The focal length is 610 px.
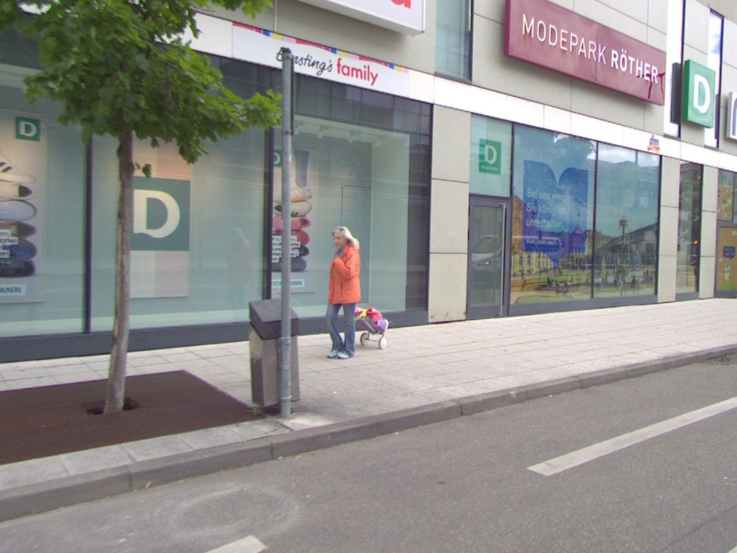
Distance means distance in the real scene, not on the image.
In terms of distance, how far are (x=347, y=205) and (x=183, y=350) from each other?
4.31 meters

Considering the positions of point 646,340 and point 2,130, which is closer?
point 2,130

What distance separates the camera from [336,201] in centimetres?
1086

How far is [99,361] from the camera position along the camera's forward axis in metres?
7.09

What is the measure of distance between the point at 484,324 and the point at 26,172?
695cm

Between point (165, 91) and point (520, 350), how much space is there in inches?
220

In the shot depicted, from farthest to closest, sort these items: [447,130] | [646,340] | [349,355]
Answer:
1. [447,130]
2. [646,340]
3. [349,355]

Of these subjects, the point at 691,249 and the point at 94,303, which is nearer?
the point at 94,303

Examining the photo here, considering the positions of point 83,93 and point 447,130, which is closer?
point 83,93

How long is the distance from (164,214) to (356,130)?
128 inches

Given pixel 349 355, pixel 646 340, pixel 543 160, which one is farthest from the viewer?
pixel 543 160

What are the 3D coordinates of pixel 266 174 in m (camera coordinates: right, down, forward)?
(-1.63, -1.59, 10.01)

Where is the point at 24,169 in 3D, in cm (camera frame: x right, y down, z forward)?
(-426, -128, 792)

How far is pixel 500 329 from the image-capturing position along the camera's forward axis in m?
10.0

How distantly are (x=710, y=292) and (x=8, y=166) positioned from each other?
16.8 meters

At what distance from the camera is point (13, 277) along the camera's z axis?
310 inches

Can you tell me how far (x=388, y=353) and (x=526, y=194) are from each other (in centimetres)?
560

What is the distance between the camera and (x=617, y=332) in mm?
10164

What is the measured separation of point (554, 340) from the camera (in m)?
9.24

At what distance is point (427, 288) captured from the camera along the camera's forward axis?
10521 mm

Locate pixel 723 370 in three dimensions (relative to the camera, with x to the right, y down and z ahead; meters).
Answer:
(4.78, 1.21, 8.01)

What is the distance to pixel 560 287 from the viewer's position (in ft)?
41.9

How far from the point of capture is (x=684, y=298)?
52.0 ft
